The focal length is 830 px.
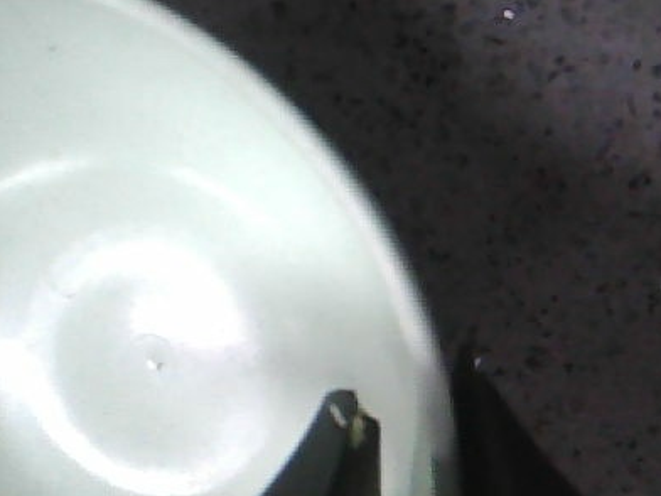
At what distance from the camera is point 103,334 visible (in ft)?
0.53

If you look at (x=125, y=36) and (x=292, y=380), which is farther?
(x=292, y=380)

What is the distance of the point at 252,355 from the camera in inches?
6.04

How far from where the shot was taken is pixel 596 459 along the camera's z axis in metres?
0.15

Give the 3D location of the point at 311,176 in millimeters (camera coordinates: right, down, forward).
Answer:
(-3, -11, 122)

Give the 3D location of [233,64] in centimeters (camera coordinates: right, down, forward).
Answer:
(-1.1, -2.1, 9.6)

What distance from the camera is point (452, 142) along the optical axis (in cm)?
14.5

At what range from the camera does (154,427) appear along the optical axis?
0.535 feet

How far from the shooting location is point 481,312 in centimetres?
14.8

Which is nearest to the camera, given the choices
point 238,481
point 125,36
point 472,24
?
point 125,36

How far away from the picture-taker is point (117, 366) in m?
0.16

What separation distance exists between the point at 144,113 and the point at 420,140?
0.05 m

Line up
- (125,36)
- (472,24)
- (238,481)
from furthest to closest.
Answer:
1. (238,481)
2. (472,24)
3. (125,36)

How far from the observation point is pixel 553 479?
0.09 metres

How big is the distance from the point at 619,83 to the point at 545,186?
0.070ft

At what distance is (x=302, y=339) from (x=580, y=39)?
70 mm

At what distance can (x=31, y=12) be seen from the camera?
0.11 metres

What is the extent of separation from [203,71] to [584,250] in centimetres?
7.2

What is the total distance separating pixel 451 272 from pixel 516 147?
2.5 centimetres

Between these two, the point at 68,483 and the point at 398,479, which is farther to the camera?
the point at 68,483

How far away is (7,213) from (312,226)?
0.06 metres

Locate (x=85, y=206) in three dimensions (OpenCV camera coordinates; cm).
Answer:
(-4.3, -0.7, 15.1)

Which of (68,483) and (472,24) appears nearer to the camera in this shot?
(472,24)
